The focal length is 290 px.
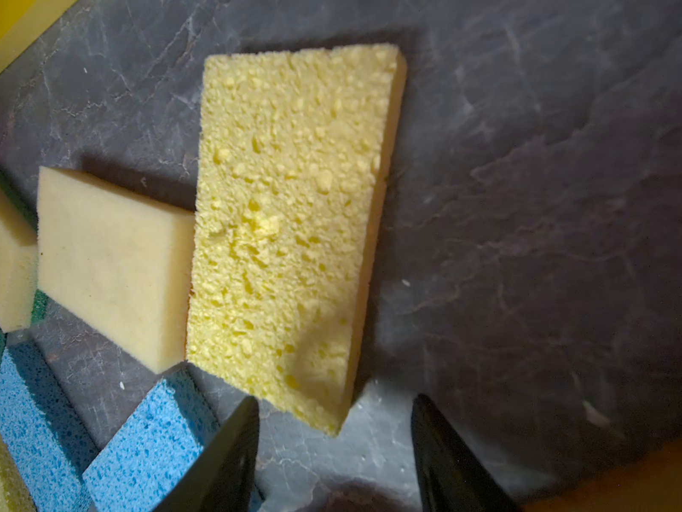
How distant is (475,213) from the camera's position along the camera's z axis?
0.091m

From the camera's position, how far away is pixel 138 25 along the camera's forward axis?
5.52 inches

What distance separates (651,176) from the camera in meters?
0.075

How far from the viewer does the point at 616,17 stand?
0.241 feet

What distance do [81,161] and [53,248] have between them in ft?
0.176

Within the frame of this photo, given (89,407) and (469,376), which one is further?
(89,407)

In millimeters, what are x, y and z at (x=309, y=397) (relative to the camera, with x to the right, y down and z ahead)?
(-12, 48, 106)

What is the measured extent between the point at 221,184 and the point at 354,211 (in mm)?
57

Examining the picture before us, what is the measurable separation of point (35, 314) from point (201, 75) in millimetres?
220

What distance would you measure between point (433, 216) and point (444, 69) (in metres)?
0.043

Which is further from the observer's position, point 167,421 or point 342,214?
point 167,421

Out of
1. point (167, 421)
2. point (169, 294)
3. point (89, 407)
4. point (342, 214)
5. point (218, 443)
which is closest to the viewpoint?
point (218, 443)

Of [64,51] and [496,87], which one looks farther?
[64,51]

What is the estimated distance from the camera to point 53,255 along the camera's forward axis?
159 millimetres

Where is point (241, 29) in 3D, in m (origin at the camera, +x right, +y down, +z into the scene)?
(-0.042, -0.090, 0.117)

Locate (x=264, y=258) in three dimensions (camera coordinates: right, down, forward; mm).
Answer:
(-29, 1, 109)

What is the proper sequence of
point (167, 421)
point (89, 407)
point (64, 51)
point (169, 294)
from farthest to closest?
point (89, 407)
point (64, 51)
point (167, 421)
point (169, 294)

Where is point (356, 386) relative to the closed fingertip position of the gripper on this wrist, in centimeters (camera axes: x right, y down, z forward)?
(1.0, 0.0, 1.9)

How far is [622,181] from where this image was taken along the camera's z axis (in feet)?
0.252

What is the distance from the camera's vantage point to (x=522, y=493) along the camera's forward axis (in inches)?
3.70

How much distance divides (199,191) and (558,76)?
12.5 cm

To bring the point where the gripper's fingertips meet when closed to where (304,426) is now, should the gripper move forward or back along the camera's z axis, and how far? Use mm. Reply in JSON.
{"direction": "forward", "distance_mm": 31}

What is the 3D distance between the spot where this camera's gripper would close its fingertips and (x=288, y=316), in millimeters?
33

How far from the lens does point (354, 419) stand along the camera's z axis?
11.6 centimetres

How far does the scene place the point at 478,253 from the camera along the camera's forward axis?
0.092 metres

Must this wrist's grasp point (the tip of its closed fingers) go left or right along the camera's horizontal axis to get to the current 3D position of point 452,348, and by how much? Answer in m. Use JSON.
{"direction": "right", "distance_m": 0.042}

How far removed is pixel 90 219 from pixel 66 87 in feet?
0.328
